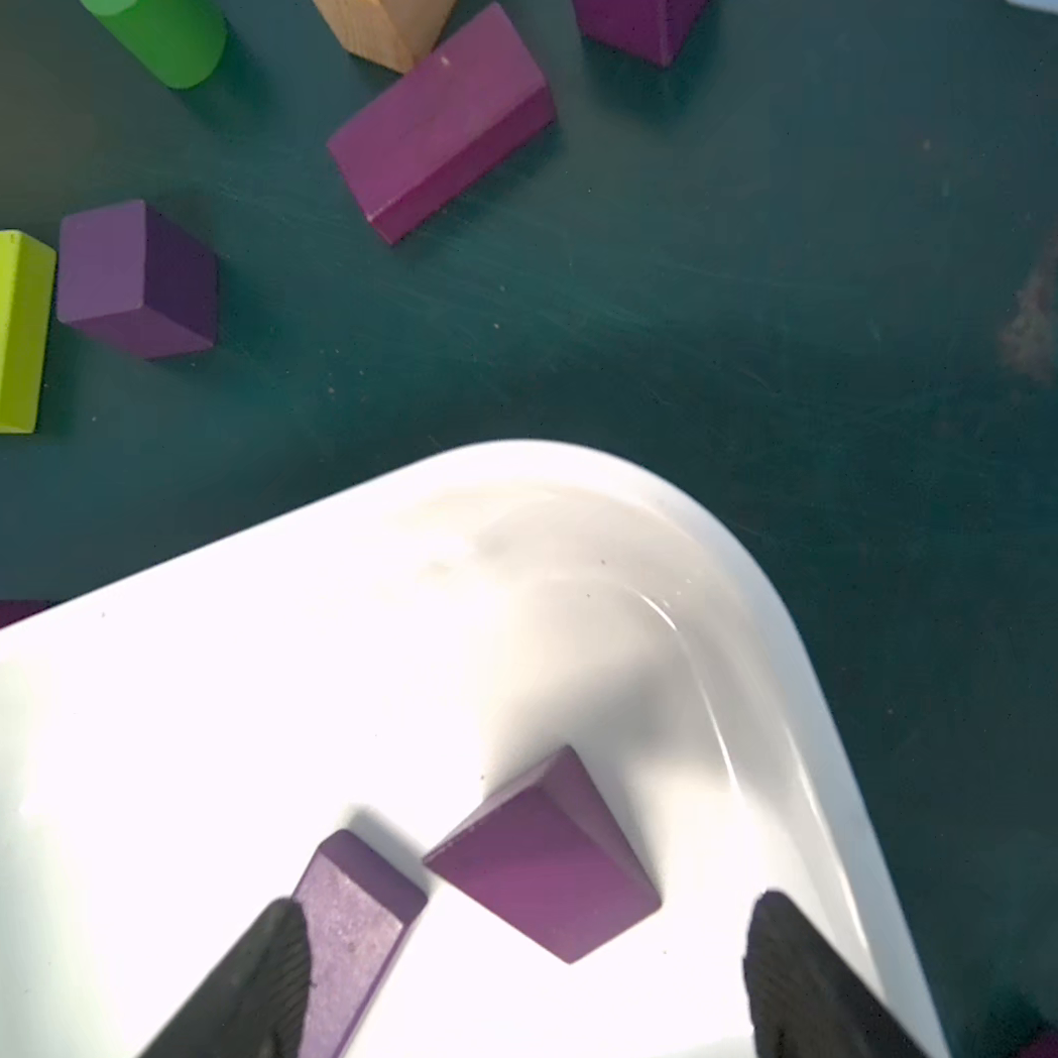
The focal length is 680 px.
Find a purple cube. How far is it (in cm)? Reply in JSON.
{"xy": [467, 105], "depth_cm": 18.3}
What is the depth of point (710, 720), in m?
0.17
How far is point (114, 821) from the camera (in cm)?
20.4
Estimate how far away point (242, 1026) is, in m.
0.08
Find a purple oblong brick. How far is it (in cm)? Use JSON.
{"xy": [131, 273], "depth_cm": 18.9}
